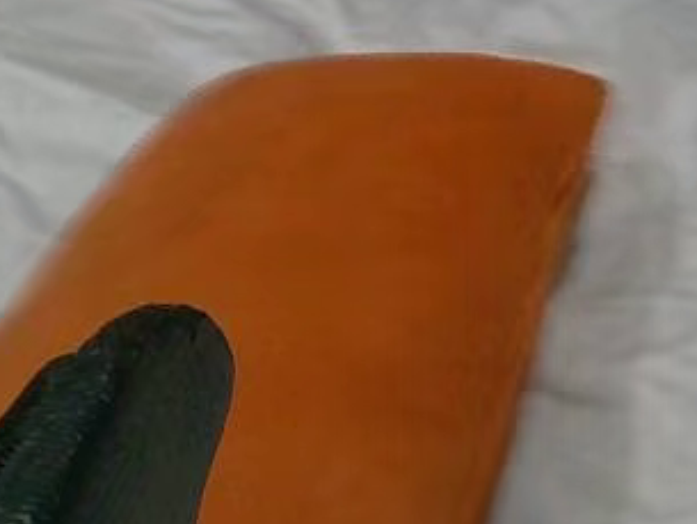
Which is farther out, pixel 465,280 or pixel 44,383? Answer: Pixel 465,280.
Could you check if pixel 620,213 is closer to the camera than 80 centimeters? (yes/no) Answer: Yes.
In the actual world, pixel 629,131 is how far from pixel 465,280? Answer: 22.9 centimeters.
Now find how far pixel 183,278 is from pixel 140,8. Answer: 40.5 centimeters.
